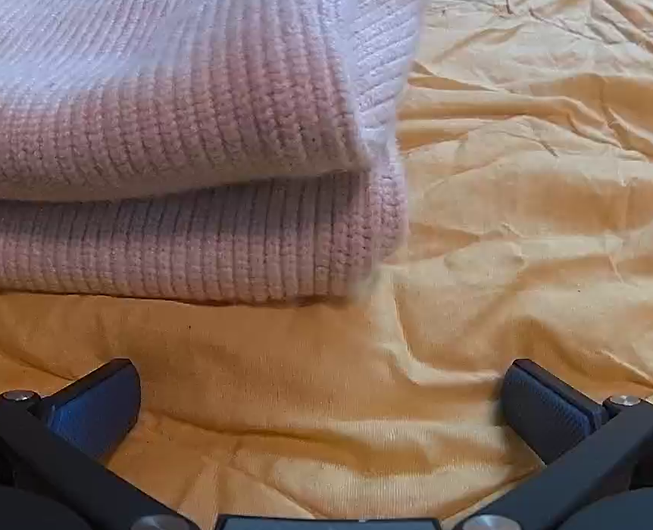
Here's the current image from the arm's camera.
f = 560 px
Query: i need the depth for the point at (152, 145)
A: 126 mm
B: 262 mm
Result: A
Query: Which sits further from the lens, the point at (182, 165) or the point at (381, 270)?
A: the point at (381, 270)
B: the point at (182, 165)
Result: A
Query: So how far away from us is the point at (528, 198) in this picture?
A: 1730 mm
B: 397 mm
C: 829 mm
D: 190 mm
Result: D
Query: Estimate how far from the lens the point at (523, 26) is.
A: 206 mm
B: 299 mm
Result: B
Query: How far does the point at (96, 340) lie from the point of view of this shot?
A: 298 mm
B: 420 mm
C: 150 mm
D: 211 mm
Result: C
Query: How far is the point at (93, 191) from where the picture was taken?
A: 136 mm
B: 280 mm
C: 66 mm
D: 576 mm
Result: A
